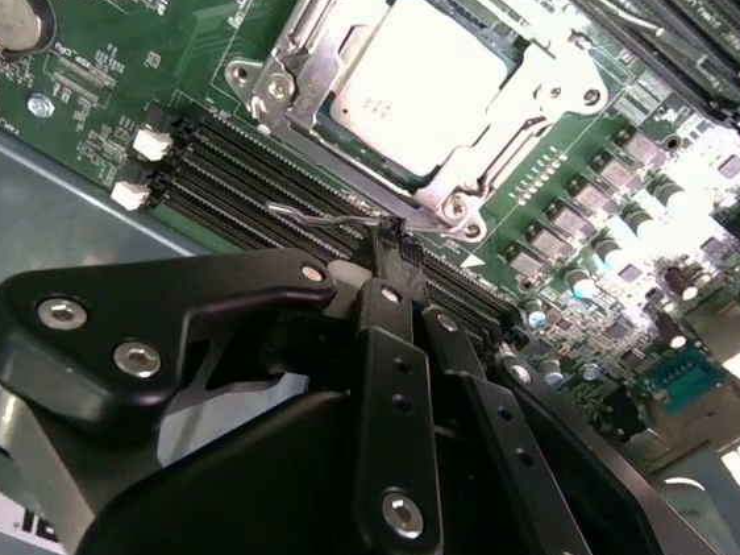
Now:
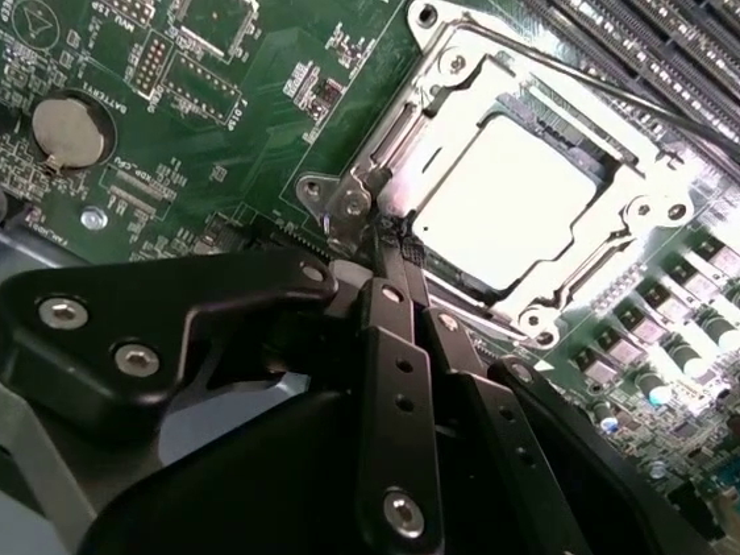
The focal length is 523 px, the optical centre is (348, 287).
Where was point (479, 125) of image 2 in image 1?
[389, 2]
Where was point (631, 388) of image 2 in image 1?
[560, 285]
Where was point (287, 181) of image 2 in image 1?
[217, 67]
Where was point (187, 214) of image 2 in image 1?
[127, 101]
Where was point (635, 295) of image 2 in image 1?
[558, 188]
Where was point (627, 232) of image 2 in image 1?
[543, 118]
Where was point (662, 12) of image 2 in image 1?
out of view
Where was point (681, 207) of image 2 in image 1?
[595, 92]
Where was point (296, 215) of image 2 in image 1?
[228, 102]
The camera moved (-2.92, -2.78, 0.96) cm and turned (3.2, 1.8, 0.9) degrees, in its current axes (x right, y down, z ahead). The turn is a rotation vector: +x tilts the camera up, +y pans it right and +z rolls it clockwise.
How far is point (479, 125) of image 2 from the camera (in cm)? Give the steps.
Match in image 1: (389, 2)
Lens distortion: small
With the camera's turn undone = (389, 2) rotated by (-3.2, -1.8, -0.9) degrees = (367, 39)
Shift in x = 367 − 479 = -112 px
Pixels from centre = 367 − 348 = 19 px
Depth = (focal length × move right − pixels from centre × move ahead) / shift = (523 × (-2.92) − 19 × 0.96) / (-112) = (-1527.16 − 18.24) / (-112) = -1545.4 / (-112) = 13.8 cm
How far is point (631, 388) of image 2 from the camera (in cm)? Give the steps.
Match in image 1: (560, 285)
Lens distortion: small
With the camera's turn undone = (560, 285) rotated by (-3.2, -1.8, -0.9) degrees = (542, 311)
Shift in x = 542 − 631 = -89 px
Pixels from centre = 542 − 348 = 194 px
Depth = (focal length × move right − pixels from centre × move ahead) / shift = (523 × (-2.92) − 194 × 0.96) / (-89) = (-1527.16 − 186.24) / (-89) = -1713.4 / (-89) = 19.3 cm
